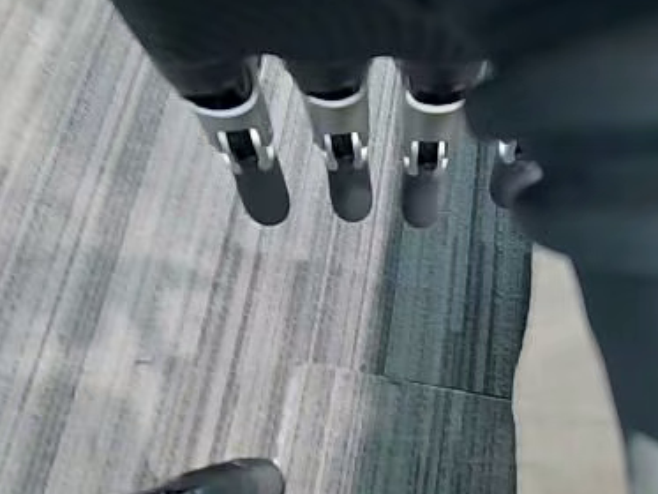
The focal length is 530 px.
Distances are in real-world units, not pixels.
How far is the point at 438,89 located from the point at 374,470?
0.510m

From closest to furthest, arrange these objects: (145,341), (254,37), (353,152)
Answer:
(254,37), (353,152), (145,341)

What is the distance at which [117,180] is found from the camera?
0.603 meters

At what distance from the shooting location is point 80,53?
64.5cm

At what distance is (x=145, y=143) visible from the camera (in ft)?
2.040

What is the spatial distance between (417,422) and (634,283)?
1.824 feet

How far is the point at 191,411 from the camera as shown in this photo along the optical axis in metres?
0.550

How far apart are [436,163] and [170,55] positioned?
0.096m

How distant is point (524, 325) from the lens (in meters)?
0.631

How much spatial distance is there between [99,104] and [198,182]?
137 millimetres

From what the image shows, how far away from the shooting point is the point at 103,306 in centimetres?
56.3

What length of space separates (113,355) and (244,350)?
0.123 m

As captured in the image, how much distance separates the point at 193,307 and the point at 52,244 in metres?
0.149

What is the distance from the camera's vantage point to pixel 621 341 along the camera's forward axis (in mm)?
66

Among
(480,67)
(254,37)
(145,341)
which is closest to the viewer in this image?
(254,37)

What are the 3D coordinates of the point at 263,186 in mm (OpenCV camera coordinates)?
(-20, -19, 171)

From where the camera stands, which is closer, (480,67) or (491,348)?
(480,67)

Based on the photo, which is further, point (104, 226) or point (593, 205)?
point (104, 226)

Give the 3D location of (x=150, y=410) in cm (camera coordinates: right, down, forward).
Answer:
(-17.2, 16.1, 54.4)

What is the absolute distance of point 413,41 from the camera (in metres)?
0.081

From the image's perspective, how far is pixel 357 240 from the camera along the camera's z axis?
62.5 centimetres

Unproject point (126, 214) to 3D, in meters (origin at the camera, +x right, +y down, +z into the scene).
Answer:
(-0.211, -0.034, 0.594)

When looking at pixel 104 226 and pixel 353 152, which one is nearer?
pixel 353 152
